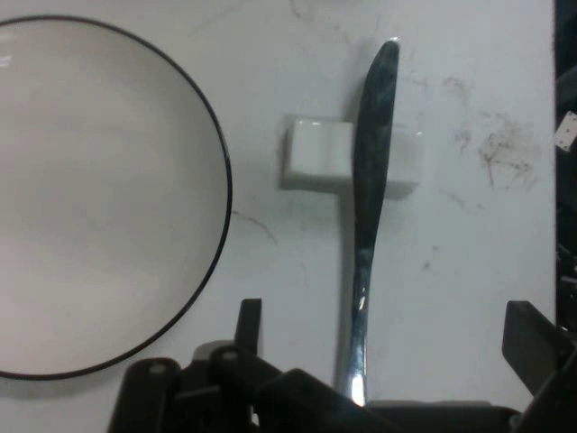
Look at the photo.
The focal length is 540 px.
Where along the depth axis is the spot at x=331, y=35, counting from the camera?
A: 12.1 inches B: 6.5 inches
A
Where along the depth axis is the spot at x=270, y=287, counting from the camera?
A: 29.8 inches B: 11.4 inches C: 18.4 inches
B
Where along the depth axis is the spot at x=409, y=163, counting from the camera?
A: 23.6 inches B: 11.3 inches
B
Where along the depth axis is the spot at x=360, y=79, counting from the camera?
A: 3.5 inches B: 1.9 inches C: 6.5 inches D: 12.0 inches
D
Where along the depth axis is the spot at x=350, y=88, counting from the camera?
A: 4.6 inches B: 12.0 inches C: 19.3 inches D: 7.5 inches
B
